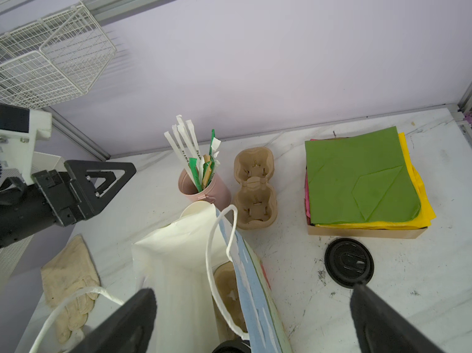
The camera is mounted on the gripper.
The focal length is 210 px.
Prompt: From the wrist camera view, how far is the black lid near (348,257) from the fingertips?
[A] 22 centimetres
[B] 38 centimetres
[C] 7 centimetres
[D] 12 centimetres
Response: B

Prompt: How far should I advance the hand so its fingertips are level with the pink cup?
[A] 6 centimetres
[B] 11 centimetres
[C] 20 centimetres
[D] 37 centimetres
Response: D

Prompt: sideways move needed to align with the pink cup?
[A] right 8 centimetres
[B] left 8 centimetres
Response: B

